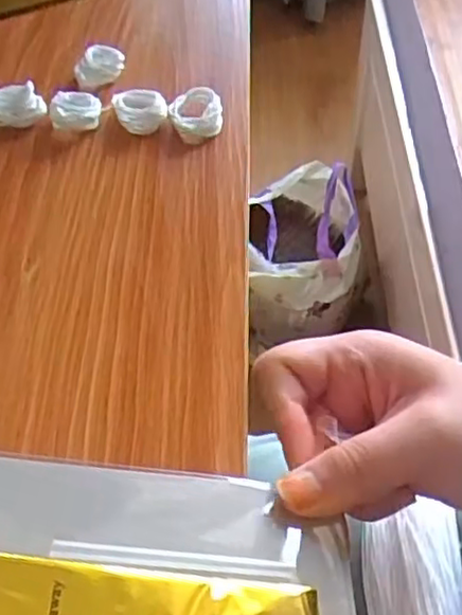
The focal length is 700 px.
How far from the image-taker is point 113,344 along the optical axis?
0.291 m

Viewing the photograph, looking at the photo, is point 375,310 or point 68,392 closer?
point 68,392

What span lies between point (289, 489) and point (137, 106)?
0.230 m

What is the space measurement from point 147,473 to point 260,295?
0.832 meters

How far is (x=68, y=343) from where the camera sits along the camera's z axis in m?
0.290

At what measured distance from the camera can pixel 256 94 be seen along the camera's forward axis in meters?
1.473

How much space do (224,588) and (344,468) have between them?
0.195ft

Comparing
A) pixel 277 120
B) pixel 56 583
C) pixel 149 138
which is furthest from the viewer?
pixel 277 120

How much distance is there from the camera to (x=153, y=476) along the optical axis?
246 millimetres

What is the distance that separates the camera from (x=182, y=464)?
0.260 meters

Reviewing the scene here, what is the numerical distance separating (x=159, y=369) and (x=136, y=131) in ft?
0.510

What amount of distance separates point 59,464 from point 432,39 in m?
0.952

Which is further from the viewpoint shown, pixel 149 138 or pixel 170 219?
pixel 149 138

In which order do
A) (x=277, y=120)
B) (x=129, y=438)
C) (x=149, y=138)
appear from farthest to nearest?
1. (x=277, y=120)
2. (x=149, y=138)
3. (x=129, y=438)

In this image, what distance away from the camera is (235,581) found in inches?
8.93

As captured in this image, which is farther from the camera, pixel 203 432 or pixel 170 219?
pixel 170 219

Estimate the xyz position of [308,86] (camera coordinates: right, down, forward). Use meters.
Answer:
(0.168, -0.478, 1.490)

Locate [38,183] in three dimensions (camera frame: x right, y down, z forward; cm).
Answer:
(-9.8, -6.3, 35.0)

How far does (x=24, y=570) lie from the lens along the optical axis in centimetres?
21.1

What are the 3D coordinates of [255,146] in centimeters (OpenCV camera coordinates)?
(5.5, -35.8, 153.6)

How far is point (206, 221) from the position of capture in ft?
1.089

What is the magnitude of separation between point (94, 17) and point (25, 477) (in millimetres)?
322

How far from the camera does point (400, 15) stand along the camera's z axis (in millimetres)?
1024
